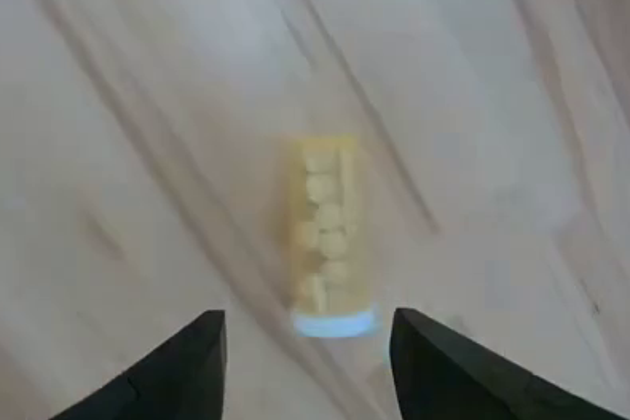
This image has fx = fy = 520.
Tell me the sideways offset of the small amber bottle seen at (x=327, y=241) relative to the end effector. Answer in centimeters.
Right 1.2cm.
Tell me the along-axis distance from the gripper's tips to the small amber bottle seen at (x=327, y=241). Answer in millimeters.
72mm.
